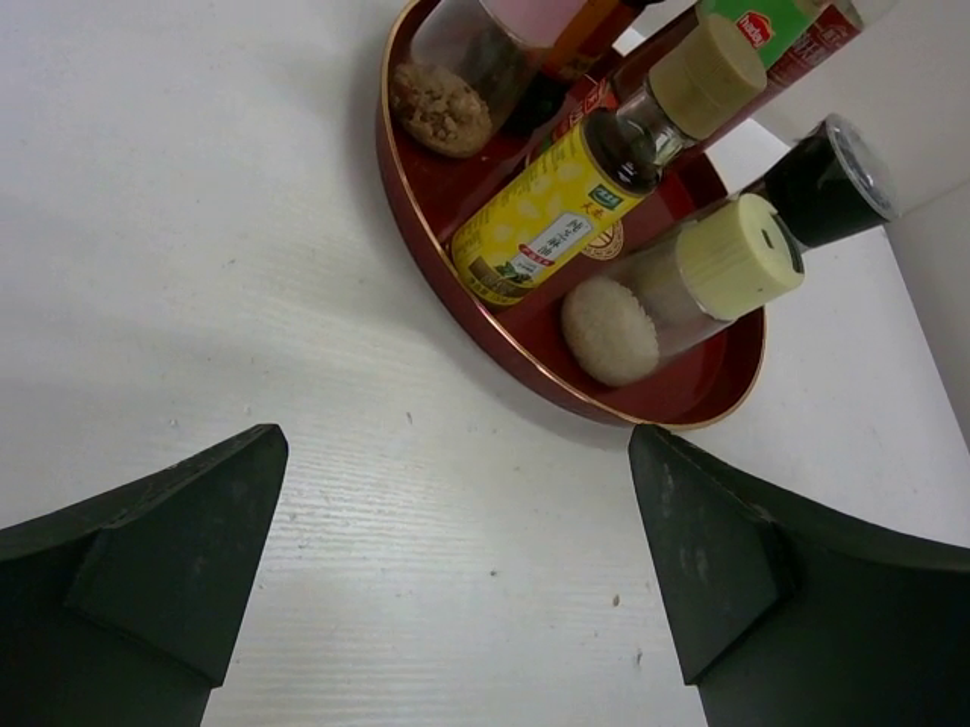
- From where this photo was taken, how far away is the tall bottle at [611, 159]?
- 0.205 metres
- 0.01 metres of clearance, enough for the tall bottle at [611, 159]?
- no
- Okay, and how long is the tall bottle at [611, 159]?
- 0.137 metres
